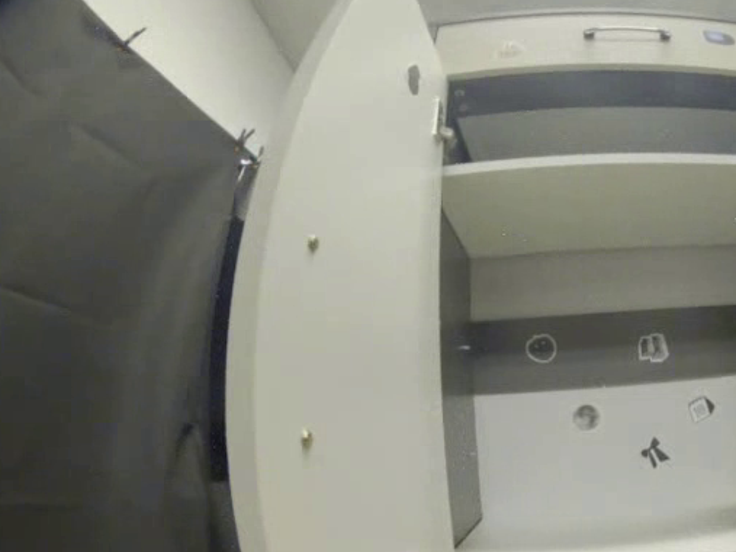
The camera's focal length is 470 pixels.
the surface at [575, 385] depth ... 594 millimeters.
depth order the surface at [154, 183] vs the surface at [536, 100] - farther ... The surface at [154, 183].
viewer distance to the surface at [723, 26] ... 477 millimeters.
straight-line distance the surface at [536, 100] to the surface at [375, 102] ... 370 millimeters.
